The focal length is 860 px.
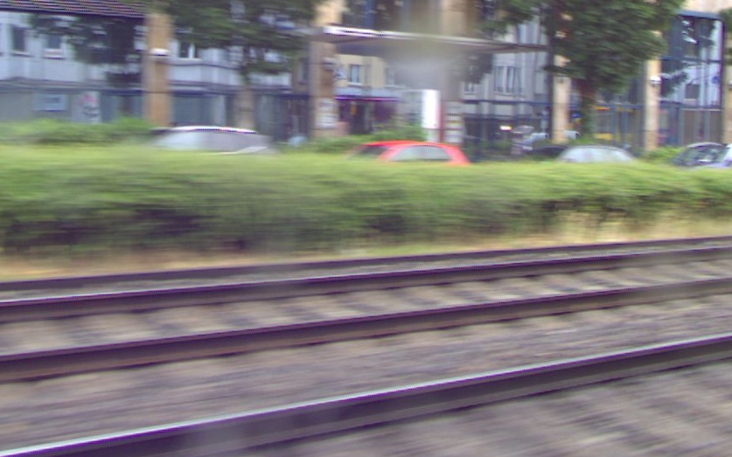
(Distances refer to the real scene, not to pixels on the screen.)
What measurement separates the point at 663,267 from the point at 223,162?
543cm

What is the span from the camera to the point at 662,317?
305 inches

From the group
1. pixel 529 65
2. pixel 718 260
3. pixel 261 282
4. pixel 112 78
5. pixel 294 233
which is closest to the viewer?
pixel 261 282

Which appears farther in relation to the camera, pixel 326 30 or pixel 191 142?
pixel 326 30

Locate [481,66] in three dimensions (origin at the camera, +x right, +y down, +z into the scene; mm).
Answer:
(3598, -4945, 27537)

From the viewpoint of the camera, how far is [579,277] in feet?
32.7

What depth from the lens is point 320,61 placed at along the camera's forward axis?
23309mm

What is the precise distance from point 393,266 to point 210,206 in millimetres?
2077

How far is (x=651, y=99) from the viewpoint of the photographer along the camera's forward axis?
107ft

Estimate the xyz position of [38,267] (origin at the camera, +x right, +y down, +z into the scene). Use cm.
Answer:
(-301, 36, 769)

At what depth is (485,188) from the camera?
11329mm

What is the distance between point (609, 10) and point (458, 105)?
502 cm

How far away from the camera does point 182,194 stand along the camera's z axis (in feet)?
28.3

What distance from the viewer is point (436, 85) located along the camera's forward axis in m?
26.2

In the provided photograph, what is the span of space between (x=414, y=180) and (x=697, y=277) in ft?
10.6

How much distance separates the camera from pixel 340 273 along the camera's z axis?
8427 mm

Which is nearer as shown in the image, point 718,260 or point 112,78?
point 718,260

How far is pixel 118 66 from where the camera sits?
20103 millimetres

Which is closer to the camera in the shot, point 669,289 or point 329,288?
point 329,288

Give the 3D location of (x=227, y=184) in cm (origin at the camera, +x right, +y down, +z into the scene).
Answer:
(-147, -44, 898)

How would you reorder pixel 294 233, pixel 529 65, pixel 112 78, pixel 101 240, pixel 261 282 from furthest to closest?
pixel 529 65 > pixel 112 78 > pixel 294 233 > pixel 101 240 > pixel 261 282

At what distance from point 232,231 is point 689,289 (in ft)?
15.3

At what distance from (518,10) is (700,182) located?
33.0 ft
